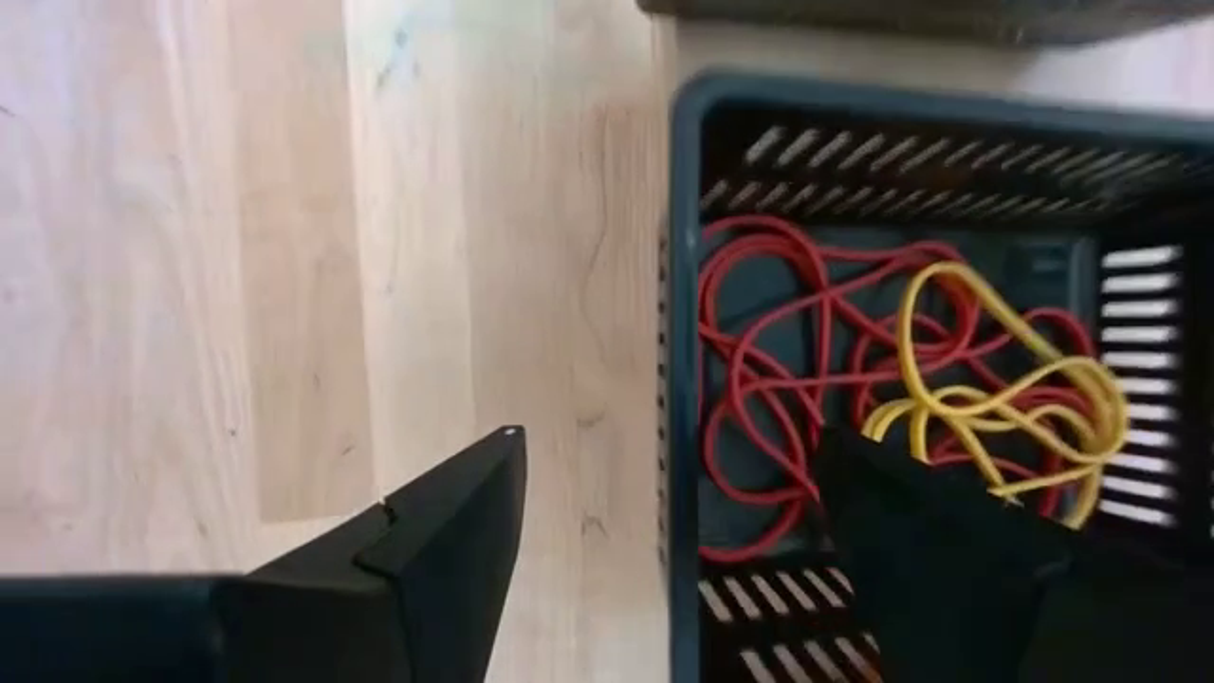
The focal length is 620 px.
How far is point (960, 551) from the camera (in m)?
0.07
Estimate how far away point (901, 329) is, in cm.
29.2
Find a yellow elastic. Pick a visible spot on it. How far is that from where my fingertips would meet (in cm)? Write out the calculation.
Where the fingertips would meet: pixel (669, 449), depth ~ 10.9 cm
Yellow elastic: pixel (975, 414), depth ~ 30.0 cm
Ahead = object depth - fingertip depth = 30.0 - 10.9 = 19.1 cm
Right of the fingertips ~ 17.0 cm
Down from the fingertips ~ 1.6 cm
Straight-line distance = sqrt(ahead**2 + right**2 + down**2) = sqrt(19.1**2 + 17.0**2 + 1.6**2) = 25.6 cm
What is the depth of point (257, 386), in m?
0.26
